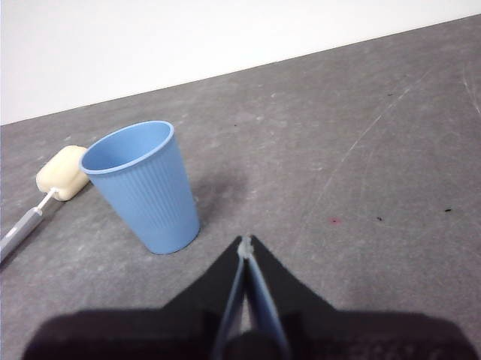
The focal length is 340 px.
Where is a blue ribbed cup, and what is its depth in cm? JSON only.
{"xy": [134, 165], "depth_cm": 25.5}
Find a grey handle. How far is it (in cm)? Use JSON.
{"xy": [32, 217], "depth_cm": 40.5}
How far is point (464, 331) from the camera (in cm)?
19.6
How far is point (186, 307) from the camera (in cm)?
7.8
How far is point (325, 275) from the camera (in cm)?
25.3
